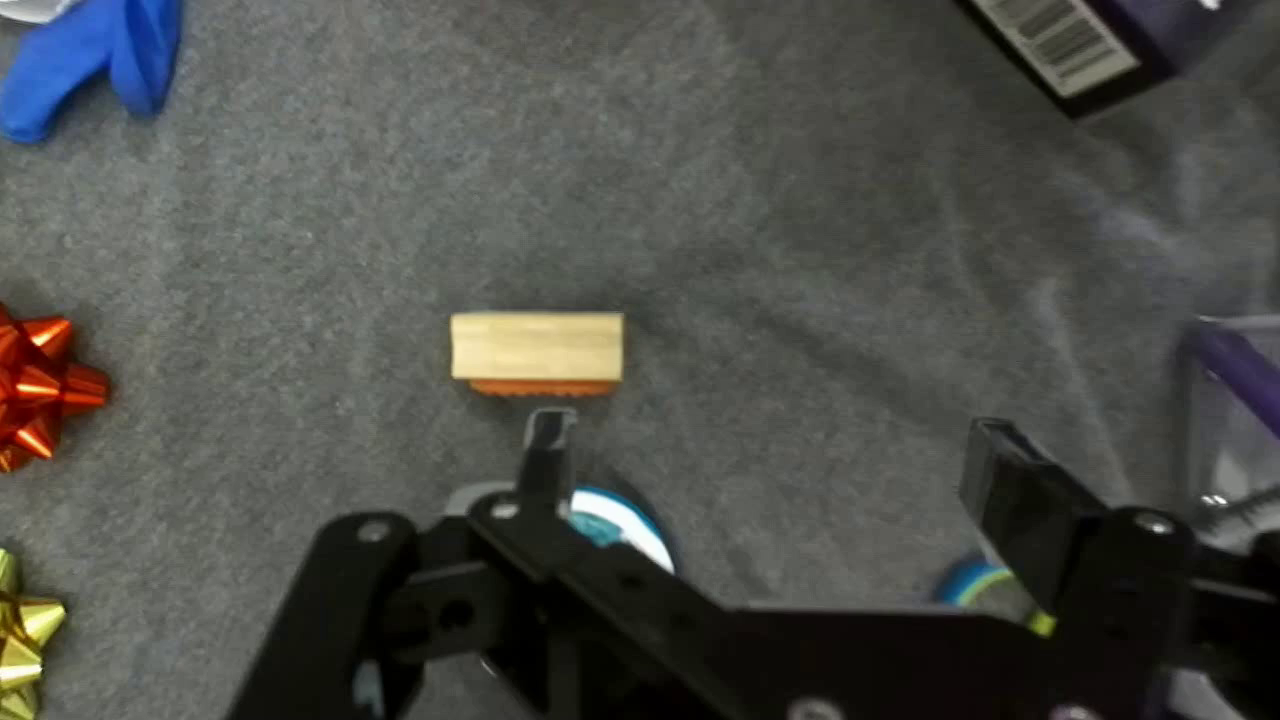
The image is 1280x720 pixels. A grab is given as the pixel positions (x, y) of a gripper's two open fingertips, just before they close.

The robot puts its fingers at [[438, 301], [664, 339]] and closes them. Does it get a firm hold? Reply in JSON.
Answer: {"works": true}

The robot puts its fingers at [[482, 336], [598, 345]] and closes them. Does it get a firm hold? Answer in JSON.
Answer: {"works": false, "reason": "too_narrow"}

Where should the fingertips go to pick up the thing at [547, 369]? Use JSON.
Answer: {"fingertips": [[546, 279], [548, 401]]}

